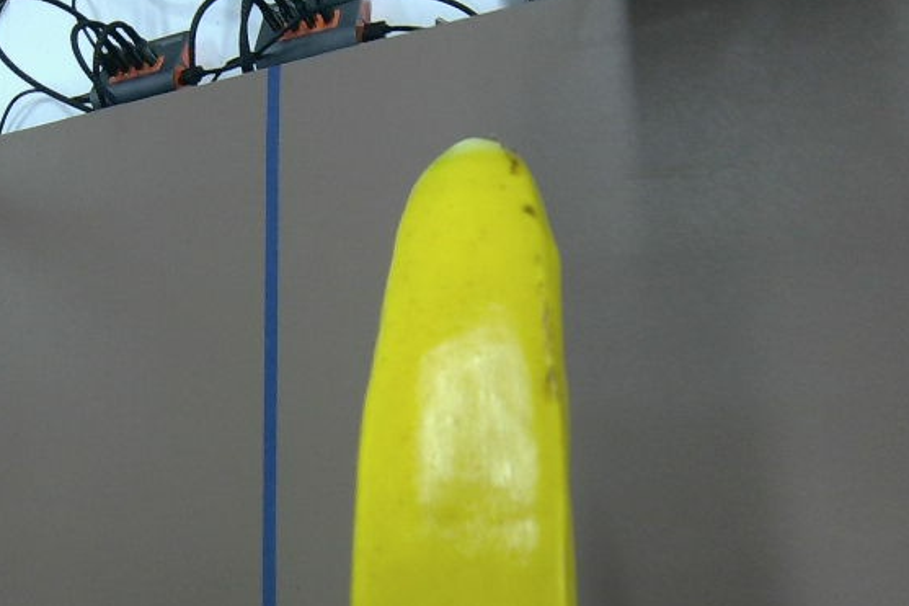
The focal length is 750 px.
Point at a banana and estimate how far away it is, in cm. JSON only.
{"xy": [464, 564], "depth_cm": 11.9}
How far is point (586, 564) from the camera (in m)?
0.410
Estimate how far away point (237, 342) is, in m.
0.518
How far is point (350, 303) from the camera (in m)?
0.485
